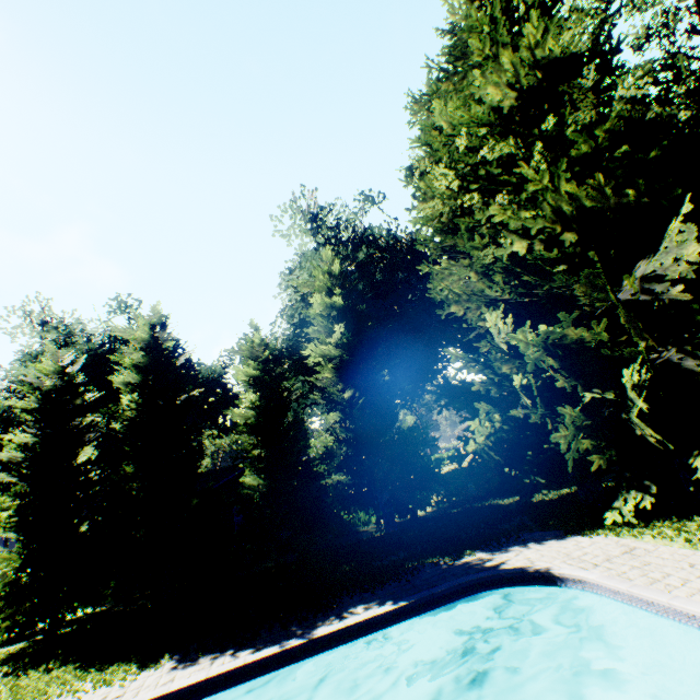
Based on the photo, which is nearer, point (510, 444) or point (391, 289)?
point (510, 444)

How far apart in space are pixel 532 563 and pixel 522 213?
1162cm

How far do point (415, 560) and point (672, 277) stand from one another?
1251cm

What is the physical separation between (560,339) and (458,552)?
8.15 metres

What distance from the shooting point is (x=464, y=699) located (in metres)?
8.52

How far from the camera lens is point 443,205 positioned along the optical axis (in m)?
17.9

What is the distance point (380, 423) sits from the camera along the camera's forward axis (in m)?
19.3

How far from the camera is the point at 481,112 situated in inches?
589

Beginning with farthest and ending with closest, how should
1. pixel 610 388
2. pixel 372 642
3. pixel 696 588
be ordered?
pixel 610 388 → pixel 372 642 → pixel 696 588

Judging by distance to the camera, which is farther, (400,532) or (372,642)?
(400,532)

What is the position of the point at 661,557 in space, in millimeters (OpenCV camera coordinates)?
(7668, 5108, 8625)

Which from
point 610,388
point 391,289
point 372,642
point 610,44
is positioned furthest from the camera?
point 391,289

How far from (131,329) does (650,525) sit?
22.3 metres

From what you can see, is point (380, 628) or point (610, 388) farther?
point (610, 388)

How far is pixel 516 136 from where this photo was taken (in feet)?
45.2

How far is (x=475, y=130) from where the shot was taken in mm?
15281

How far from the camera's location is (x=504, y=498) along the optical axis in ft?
64.0

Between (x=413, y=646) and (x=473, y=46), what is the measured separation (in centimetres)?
2015

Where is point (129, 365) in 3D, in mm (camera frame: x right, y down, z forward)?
(-10675, 768, 16953)

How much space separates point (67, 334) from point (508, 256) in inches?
1325

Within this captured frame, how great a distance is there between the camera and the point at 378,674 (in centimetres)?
877

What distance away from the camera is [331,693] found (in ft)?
27.7

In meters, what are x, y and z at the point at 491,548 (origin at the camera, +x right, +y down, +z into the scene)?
(4.90, 6.87, 12.11)
